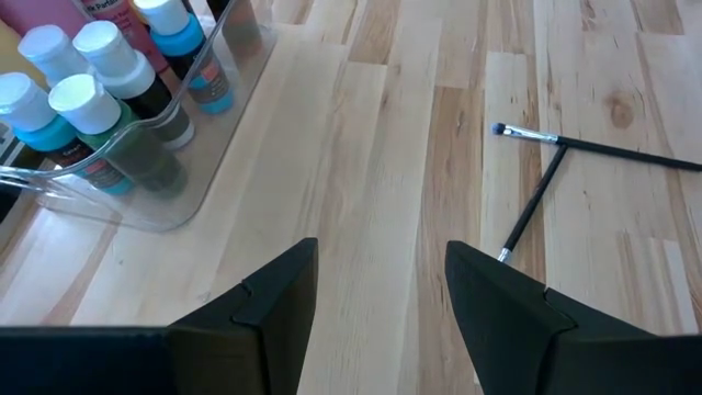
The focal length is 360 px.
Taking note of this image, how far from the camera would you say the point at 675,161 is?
0.866 feet

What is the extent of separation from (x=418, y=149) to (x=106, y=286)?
250mm

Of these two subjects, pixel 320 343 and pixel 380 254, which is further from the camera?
pixel 380 254

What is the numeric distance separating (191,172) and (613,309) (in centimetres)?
31.6

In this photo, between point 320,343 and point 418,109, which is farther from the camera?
point 418,109

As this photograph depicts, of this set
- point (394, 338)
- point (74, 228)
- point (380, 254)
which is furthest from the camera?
point (74, 228)

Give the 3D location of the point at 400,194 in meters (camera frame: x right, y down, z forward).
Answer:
(0.036, -0.004, 0.267)

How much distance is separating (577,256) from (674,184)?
99 millimetres

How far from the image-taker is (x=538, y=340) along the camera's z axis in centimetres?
6.2

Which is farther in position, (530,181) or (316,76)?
(316,76)

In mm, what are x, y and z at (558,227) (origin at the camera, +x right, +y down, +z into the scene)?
(145, 19, 249)

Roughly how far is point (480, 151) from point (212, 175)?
215mm

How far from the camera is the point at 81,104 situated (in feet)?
0.618

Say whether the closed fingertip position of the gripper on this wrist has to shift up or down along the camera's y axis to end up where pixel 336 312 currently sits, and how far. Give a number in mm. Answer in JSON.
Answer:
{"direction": "down", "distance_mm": 54}

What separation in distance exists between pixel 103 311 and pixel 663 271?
376mm

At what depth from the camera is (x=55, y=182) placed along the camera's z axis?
0.203m

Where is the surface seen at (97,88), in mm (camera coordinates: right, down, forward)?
(-142, -62, 194)

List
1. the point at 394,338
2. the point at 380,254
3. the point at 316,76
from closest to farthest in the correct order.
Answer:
the point at 394,338, the point at 380,254, the point at 316,76

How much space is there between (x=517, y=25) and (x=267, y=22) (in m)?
0.247

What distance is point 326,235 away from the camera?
10.09 inches

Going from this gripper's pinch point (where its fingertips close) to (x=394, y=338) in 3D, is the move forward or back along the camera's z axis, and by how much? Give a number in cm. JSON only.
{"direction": "forward", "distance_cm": 11.4}

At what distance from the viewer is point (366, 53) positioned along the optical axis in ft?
1.098

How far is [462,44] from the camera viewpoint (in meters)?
0.334

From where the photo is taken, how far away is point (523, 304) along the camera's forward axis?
0.067 m

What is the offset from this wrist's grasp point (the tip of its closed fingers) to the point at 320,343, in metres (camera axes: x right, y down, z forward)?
(-0.031, 0.072, 0.115)

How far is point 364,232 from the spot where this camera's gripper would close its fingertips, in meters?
0.147

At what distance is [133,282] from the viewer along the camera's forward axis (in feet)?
0.816
